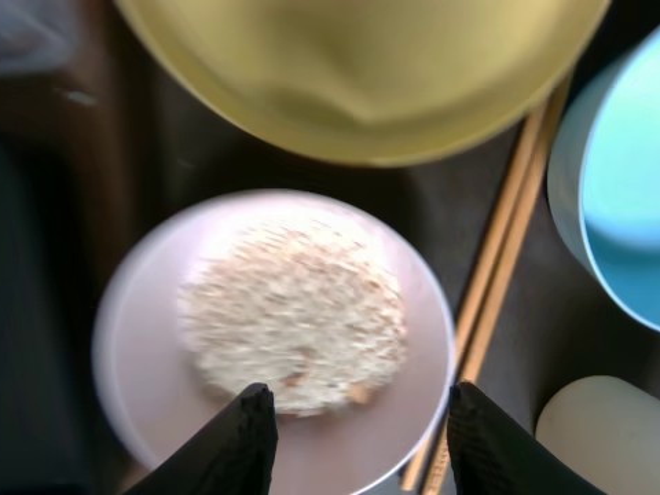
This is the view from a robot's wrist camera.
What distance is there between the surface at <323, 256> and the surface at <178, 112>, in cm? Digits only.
8.1
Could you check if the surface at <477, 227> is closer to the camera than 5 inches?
no
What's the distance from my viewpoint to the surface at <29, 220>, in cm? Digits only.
18.6
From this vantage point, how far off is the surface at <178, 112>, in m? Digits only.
0.178
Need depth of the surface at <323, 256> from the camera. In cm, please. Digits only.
18.3
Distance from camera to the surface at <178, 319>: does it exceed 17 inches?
no
